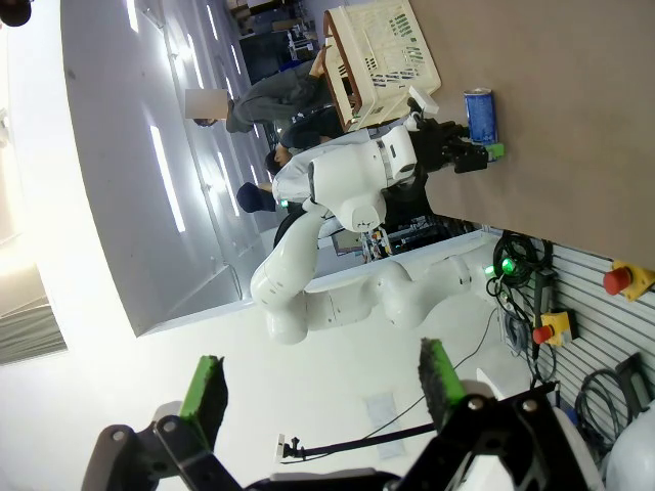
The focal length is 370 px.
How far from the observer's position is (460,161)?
574 millimetres

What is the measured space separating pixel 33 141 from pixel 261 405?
2.340 m

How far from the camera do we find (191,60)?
178.40 inches

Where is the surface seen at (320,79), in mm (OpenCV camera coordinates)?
(-38, -936, 1831)

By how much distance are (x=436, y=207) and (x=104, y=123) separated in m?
2.576

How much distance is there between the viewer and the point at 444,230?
11.249 feet

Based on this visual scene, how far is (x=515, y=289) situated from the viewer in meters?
0.924

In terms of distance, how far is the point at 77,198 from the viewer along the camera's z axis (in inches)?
78.98

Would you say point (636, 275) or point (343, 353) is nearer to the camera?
point (636, 275)

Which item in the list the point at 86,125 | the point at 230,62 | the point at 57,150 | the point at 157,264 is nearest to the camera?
the point at 57,150

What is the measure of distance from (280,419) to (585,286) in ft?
5.971

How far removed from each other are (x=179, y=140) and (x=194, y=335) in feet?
9.023

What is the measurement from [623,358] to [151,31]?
4923 millimetres

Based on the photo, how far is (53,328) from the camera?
2.240 metres

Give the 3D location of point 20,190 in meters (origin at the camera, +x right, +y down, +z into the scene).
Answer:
(-2.206, -0.449, 1.960)

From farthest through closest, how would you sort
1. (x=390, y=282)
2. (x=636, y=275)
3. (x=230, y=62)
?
1. (x=230, y=62)
2. (x=390, y=282)
3. (x=636, y=275)

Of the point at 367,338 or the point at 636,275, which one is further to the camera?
the point at 367,338

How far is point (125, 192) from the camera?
255.4 cm

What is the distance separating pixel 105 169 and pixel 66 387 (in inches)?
65.13

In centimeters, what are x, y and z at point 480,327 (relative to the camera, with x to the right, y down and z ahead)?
(74.9, 36.7, 168.0)

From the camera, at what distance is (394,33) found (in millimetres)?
727

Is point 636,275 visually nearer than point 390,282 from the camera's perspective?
Yes

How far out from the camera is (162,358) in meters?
2.111
